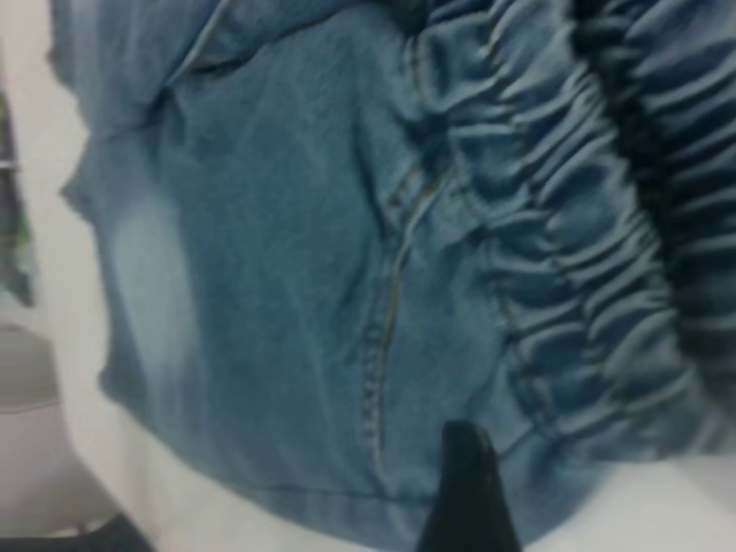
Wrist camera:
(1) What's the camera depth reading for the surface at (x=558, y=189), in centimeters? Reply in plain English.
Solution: About 13.4 centimeters.
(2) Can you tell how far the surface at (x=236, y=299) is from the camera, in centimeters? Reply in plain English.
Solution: Estimated at 30.0 centimeters.
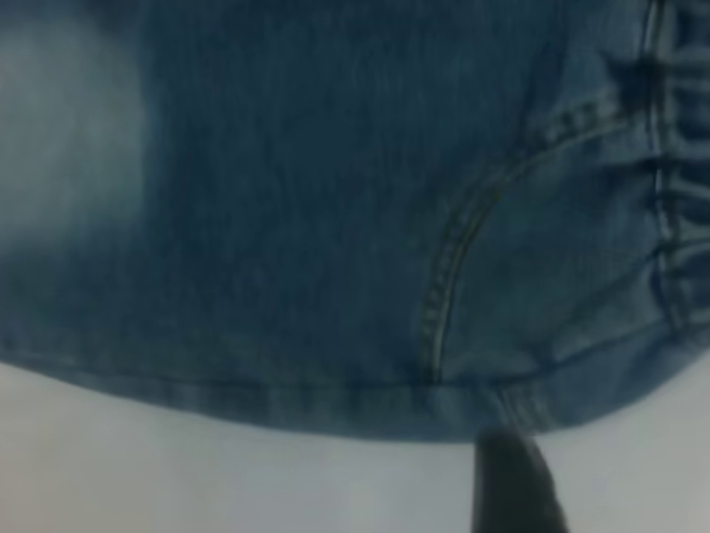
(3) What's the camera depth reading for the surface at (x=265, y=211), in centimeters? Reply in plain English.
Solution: About 34.5 centimeters.
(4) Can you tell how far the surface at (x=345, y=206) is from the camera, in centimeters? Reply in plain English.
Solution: Estimated at 32.7 centimeters.
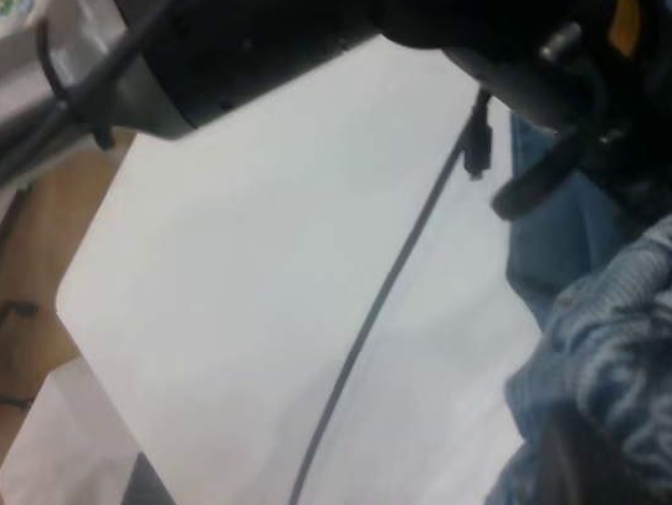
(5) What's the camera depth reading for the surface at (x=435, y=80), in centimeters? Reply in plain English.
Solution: About 53.6 centimeters.
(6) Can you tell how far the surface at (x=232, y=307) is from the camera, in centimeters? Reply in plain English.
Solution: Estimated at 62.3 centimeters.
